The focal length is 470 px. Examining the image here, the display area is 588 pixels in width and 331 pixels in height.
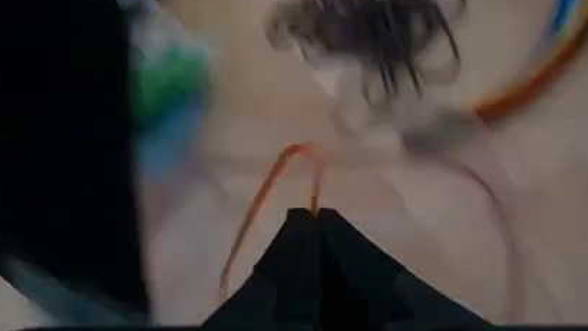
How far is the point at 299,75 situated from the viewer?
358 millimetres

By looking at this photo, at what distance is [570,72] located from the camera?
265 mm

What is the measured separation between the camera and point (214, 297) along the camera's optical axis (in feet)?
0.994

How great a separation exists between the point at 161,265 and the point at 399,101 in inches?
7.99

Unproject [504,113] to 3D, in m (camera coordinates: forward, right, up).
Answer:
(0.272, 0.122, 0.030)

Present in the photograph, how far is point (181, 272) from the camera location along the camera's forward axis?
1.062 ft

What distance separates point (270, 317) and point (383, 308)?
1.5cm

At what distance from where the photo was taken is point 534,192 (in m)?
0.246

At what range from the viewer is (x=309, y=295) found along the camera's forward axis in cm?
6.7

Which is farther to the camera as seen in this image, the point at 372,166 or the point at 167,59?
the point at 167,59

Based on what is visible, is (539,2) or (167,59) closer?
(539,2)

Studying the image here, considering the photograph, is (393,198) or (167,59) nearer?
(393,198)

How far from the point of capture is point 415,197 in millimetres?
274

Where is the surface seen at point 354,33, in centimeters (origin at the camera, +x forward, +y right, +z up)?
(34.9, 4.6, 10.0)

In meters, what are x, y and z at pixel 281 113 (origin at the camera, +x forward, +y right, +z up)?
(0.349, -0.009, 0.039)

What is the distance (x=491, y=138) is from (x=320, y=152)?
0.351 ft

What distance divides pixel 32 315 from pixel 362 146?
0.297m

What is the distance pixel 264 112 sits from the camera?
357mm

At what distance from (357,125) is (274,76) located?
92 mm

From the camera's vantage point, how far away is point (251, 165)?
340 mm

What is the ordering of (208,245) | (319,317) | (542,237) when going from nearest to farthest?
(319,317) → (542,237) → (208,245)

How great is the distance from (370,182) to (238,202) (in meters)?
0.096

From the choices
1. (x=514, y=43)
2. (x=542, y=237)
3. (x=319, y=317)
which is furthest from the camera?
(x=514, y=43)
